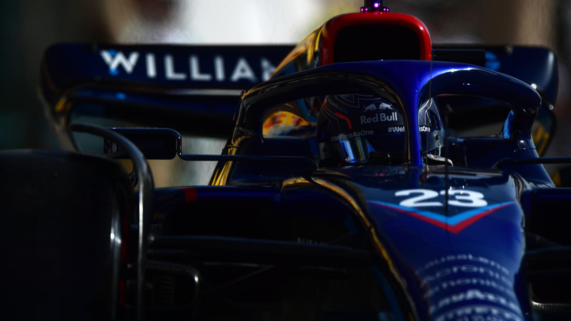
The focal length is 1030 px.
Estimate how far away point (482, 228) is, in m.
1.657
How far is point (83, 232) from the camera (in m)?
1.643
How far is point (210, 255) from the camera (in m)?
1.709
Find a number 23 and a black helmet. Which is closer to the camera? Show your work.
Number 23: pixel (431, 194), depth ≈ 174.2 cm
Black helmet: pixel (371, 130), depth ≈ 230.2 cm
Depths: 174.2 < 230.2
Answer: number 23
